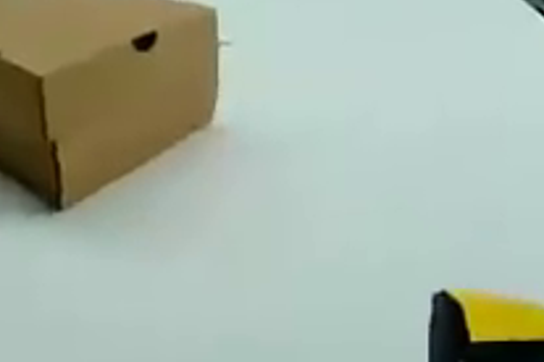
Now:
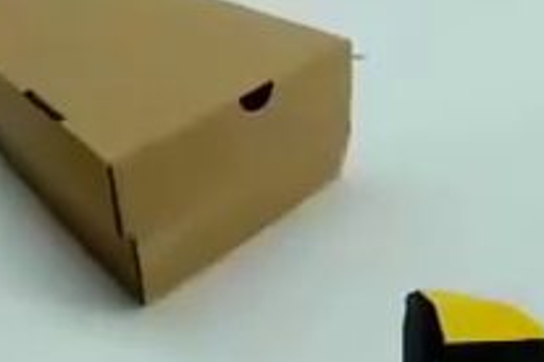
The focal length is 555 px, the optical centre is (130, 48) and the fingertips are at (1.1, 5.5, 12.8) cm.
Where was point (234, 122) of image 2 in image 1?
[128, 58]
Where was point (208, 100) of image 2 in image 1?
[111, 40]
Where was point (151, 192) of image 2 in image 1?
[67, 104]
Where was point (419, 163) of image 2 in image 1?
[286, 128]
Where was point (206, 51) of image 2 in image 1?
[106, 15]
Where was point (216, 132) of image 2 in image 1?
[115, 64]
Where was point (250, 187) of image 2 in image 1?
[140, 124]
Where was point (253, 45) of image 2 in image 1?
[142, 12]
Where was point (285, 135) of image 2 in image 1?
[165, 79]
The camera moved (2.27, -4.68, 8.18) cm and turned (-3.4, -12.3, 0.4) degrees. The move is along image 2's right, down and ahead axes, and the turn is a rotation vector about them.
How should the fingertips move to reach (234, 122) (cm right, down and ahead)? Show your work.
Same point in image 1: (128, 58)
Lens distortion: small
With the camera's turn undone = (128, 58) rotated by (3.4, 12.3, -0.4) degrees = (249, 24)
Disparity in y = 24 - 122 = -98 px
Pixels from centre = 24 - 48 = -24 px
Depth = (focal length · move down - pixels from centre · move ahead) / disparity = (555 · (-4.68) - (-24) · 8.18) / (-98) = (-2597.4 - (-196.32)) / (-98) = -2401.08 / (-98) = 24.5 cm
Right of the camera = (x - centre x) · depth / focal length = (234 - 130) · 24.5 / 555 = 4.6 cm
Down from the camera = (y - centre y) · depth / focal length = (122 - 48) · 24.5 / 555 = 3.3 cm
From the fingertips = (right, down, depth) - fingertips = (4.6, 3.3, 24.5) - (1.1, 5.5, 12.8) = (3.5, -2.2, 11.7) cm
Is that point where the fingertips would close? no
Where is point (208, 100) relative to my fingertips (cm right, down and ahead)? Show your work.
Same point in image 1: (111, 40)
Lens distortion: small
With the camera's turn undone = (111, 40) rotated by (3.4, 12.3, -0.4) degrees = (231, 6)
Disparity in y = 6 - 100 = -94 px
Pixels from centre = 6 - 48 = -42 px
Depth = (focal length · move down - pixels from centre · move ahead) / disparity = (555 · (-4.68) - (-42) · 8.18) / (-94) = (-2597.4 - (-343.56)) / (-94) = -2253.84 / (-94) = 24.0 cm
Right of the camera = (x - centre x) · depth / focal length = (208 - 130) · 24.0 / 555 = 3.4 cm
Down from the camera = (y - centre y) · depth / focal length = (100 - 48) · 24.0 / 555 = 2.2 cm
From the fingertips = (right, down, depth) - fingertips = (3.4, 2.2, 24.0) - (1.1, 5.5, 12.8) = (2.3, -3.3, 11.2) cm
Is that point where the fingertips would close? no
